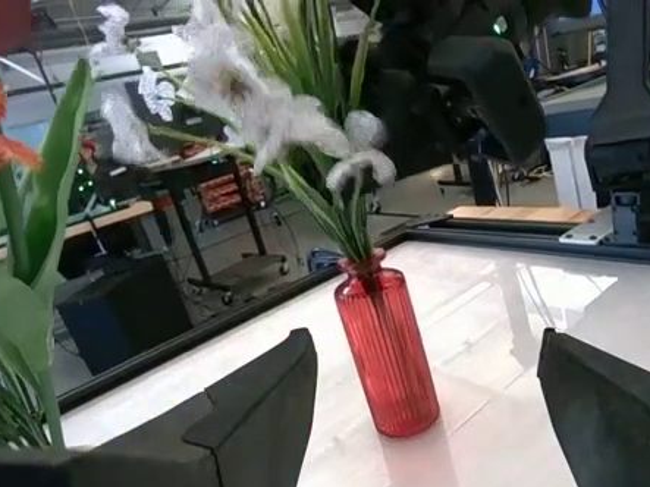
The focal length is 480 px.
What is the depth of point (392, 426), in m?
0.34
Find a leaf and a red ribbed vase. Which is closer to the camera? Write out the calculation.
Leaf: at (52, 181), depth ≈ 16.4 cm
Red ribbed vase: at (371, 295), depth ≈ 31.7 cm
Compare the depths: 16.4 < 31.7
Closer: leaf
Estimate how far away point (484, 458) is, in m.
0.31
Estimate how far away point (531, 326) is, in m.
0.44
